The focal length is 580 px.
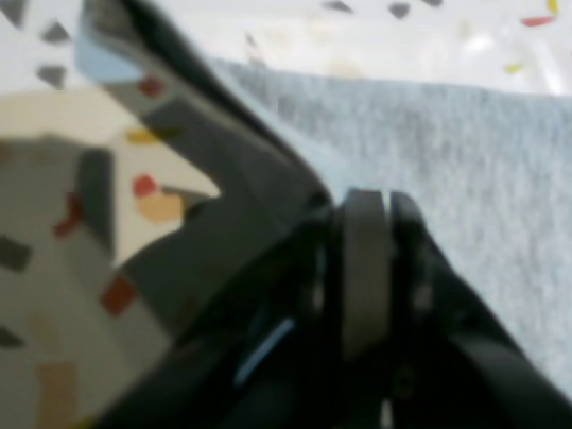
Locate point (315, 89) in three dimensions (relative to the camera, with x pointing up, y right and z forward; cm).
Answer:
(3.4, 0.9, 16.5)

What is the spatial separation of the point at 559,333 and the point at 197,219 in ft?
0.333

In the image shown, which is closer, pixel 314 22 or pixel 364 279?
pixel 364 279

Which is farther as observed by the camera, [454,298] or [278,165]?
[278,165]

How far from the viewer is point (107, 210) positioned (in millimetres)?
149

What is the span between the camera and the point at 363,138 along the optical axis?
16.2 centimetres

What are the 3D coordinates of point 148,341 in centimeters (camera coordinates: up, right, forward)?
(-3.0, -3.2, 13.9)

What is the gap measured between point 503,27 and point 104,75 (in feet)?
0.386

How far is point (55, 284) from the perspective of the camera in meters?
0.142

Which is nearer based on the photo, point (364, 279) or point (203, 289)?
point (364, 279)

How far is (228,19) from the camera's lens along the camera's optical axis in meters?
0.170

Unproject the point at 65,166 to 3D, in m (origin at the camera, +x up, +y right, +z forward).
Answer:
(0.011, -0.053, 0.151)

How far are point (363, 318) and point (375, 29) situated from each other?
4.23 inches

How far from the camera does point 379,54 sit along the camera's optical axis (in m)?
0.171

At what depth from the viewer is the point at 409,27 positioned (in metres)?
0.176

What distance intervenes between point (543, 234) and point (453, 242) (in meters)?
0.028

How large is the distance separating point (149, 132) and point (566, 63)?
127mm

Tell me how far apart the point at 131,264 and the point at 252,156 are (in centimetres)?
4.0

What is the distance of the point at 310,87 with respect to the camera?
16.5 cm

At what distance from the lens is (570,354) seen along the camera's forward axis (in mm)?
147

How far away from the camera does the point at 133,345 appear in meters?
0.139
